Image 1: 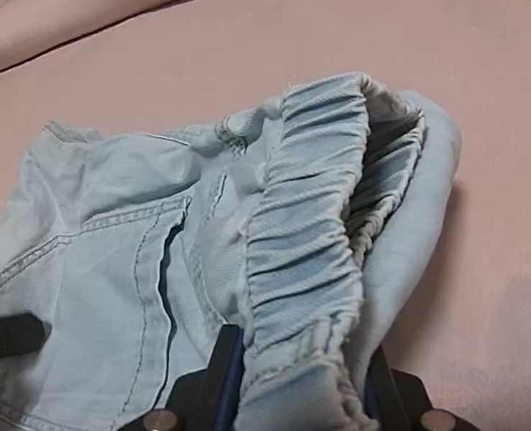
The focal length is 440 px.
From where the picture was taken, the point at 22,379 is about 161 mm away.
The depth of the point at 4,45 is 553 mm.
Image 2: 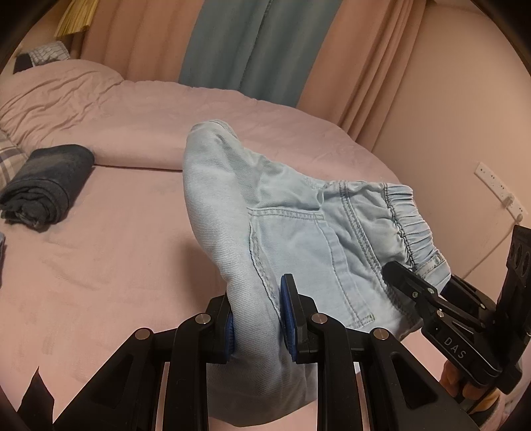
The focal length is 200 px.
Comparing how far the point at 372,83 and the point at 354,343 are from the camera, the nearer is the point at 354,343.
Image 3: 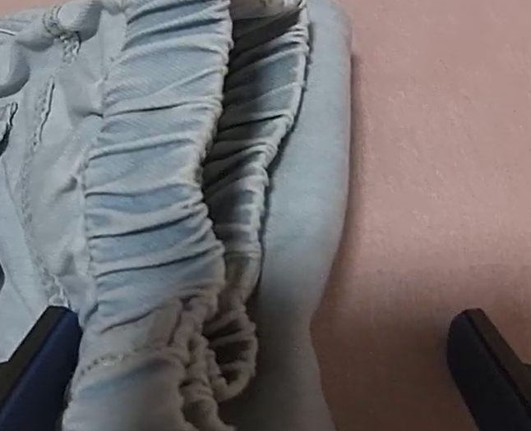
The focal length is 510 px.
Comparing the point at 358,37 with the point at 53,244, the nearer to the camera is the point at 53,244.
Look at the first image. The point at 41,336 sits 170 mm from the camera.
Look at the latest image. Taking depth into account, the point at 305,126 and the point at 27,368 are 92 mm apart.
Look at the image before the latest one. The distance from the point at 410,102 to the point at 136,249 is 1618 mm.
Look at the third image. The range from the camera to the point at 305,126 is 136 mm.
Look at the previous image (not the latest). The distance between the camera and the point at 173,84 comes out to 846 mm.
